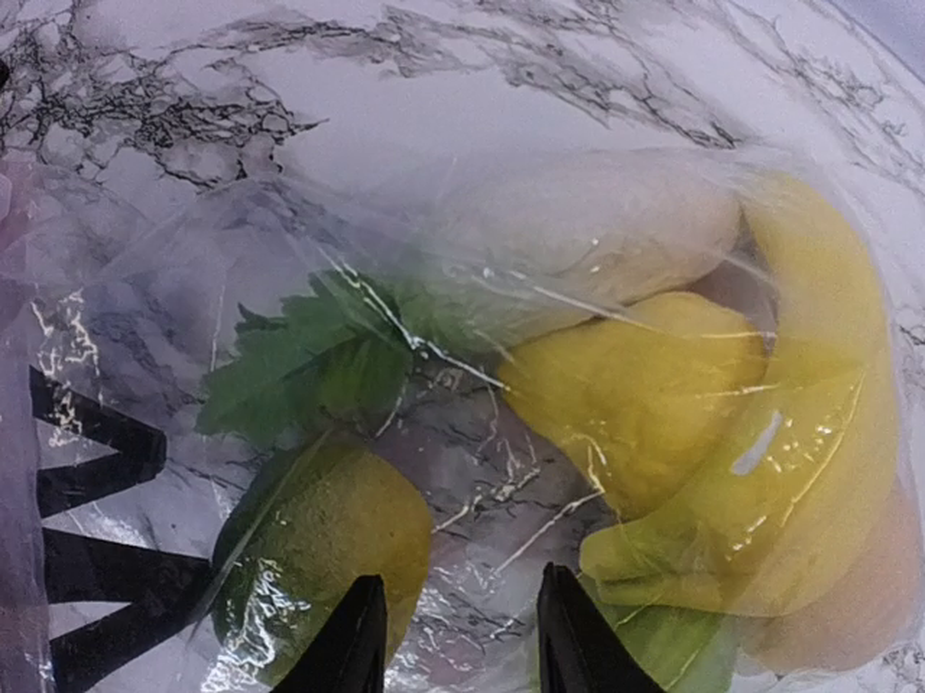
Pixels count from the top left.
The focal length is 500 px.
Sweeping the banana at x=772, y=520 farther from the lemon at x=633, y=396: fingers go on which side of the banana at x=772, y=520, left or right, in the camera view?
Left
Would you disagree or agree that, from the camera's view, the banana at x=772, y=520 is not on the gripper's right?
Disagree
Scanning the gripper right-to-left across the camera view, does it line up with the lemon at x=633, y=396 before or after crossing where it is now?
Before
